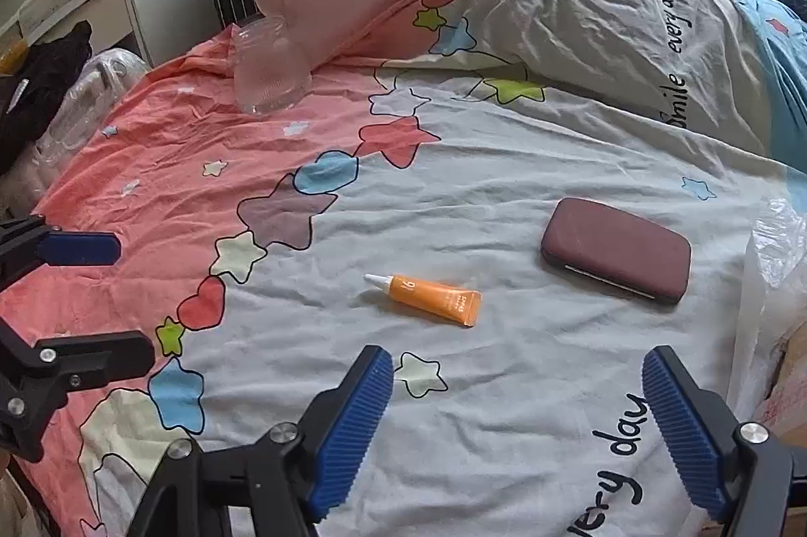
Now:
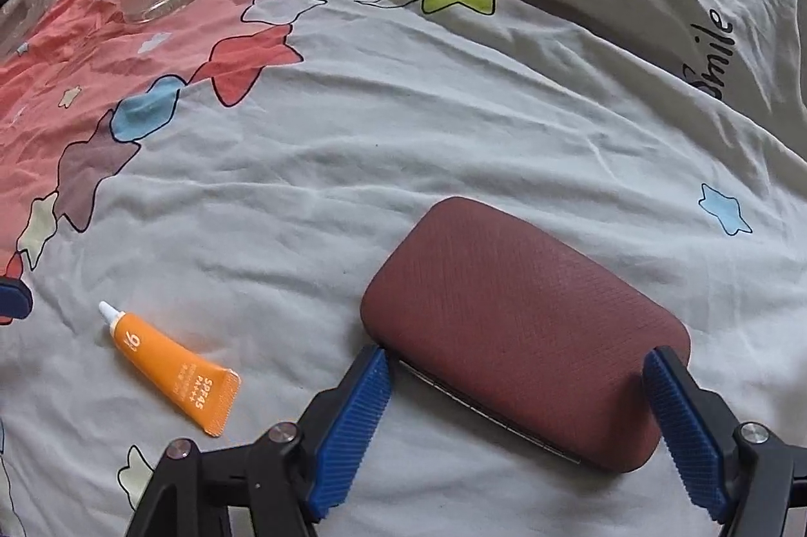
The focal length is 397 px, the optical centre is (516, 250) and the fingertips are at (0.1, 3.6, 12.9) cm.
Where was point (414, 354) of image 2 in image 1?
[574, 260]
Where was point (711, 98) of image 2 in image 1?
[679, 128]
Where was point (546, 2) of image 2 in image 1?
[573, 88]
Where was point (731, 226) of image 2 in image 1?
[703, 195]
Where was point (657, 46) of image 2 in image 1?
[642, 104]
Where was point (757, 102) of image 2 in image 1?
[708, 122]
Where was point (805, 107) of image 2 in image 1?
[741, 117]
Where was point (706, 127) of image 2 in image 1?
[679, 146]
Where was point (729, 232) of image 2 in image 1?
[702, 199]
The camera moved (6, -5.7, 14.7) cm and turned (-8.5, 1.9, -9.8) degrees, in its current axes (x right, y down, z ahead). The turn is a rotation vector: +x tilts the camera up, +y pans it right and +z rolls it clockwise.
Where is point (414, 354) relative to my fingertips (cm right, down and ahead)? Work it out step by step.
In image 1: (574, 260)
Lens distortion: small
Corrected for the turn = (574, 260) rotated by (8.5, -1.9, 9.8) degrees = (563, 210)
Disparity in x = 563 - 414 = 149 px
Pixels from centre = 563 - 516 = 47 px
Depth = (focal length * move right - pixels from centre * move ahead) / disparity = (397 * 6 - 47 * 14.7) / 149 = (2382 - 690.9) / 149 = 1691.1 / 149 = 11.3 cm
Right of the camera ~ -3.1 cm
Down from the camera ~ 3.1 cm
From the fingertips = (right, down, depth) - fingertips = (-3.1, 3.1, 11.3) - (0.1, 3.6, 12.9) = (-3.2, -0.5, -1.6) cm
Would the fingertips close on that exact spot? maybe
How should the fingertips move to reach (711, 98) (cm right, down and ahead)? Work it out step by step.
In image 1: (679, 128)
Lens distortion: too large to triangulate
Depth by eye ~ 19.7 cm
Right of the camera ~ 11.3 cm
Down from the camera ~ -8.8 cm
From the fingertips = (right, down, depth) - fingertips = (11.3, -8.8, 19.7) - (0.1, 3.6, 12.9) = (11.2, -12.4, 6.8) cm
Would the fingertips close on that exact spot? no
